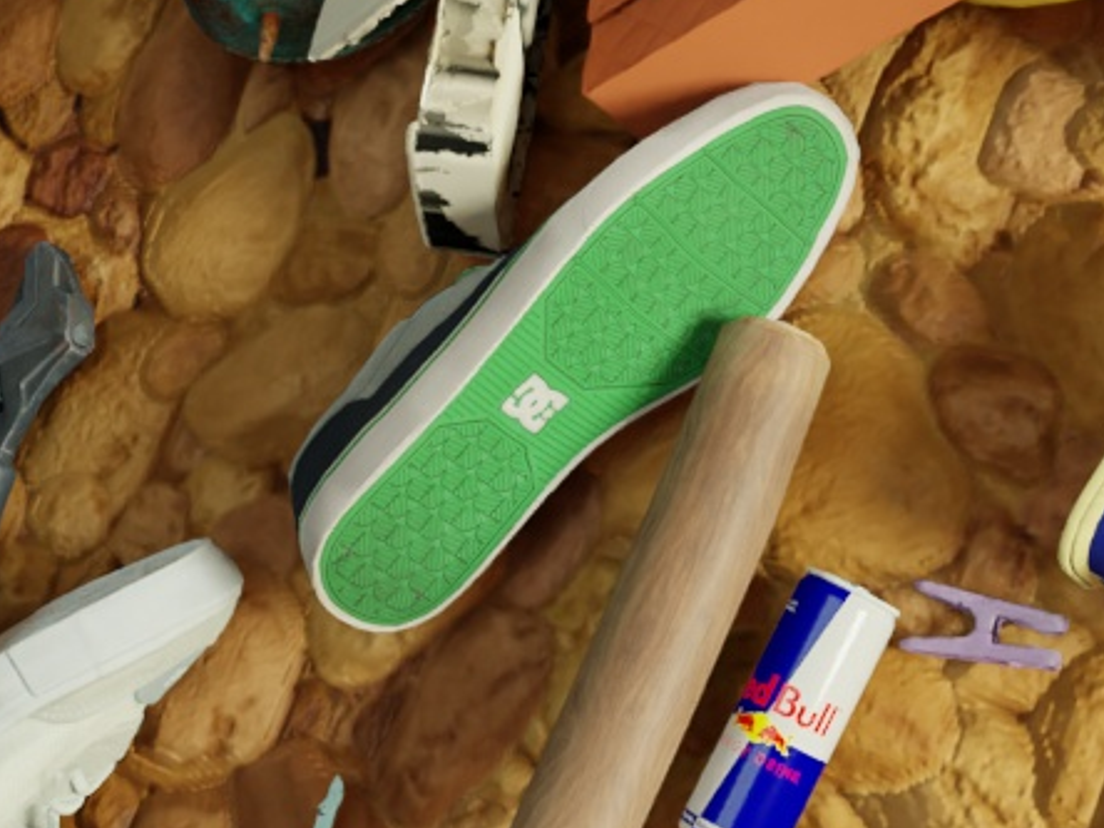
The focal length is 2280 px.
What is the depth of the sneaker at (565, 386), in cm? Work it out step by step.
Edge pixels: (307, 570), (835, 103)
Physical size parallel to the image plane ≈ 24.0 cm
Size in the image = sqrt((835 - 307)^2 + (570 - 103)^2) = 705 px
Depth = focal length * physical size / size in the image = 2280 * 24.0 / 705 = 77.6 cm
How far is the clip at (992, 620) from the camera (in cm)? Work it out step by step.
Edge pixels: (914, 586), (1068, 627)
Physical size parallel to the image plane ≈ 4.9 cm
Size in the image = sqrt((1068 - 914)^2 + (627 - 586)^2) = 159 px
Depth = focal length * physical size / size in the image = 2280 * 4.9 / 159 = 70.3 cm
